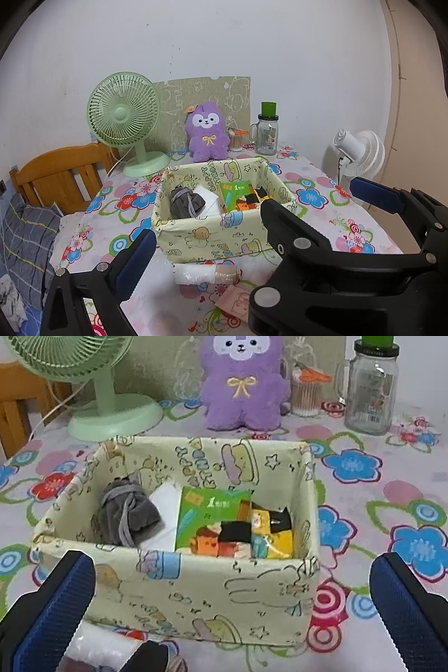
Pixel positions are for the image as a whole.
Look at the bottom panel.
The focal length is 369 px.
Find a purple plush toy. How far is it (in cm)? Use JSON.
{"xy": [244, 368], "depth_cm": 56.1}
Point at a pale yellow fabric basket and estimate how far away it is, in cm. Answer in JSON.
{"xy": [175, 595], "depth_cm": 22.8}
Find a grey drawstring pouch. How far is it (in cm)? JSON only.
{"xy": [124, 515], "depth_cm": 28.8}
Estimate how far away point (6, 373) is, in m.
0.70
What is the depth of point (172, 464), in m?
0.36
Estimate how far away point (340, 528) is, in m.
0.37
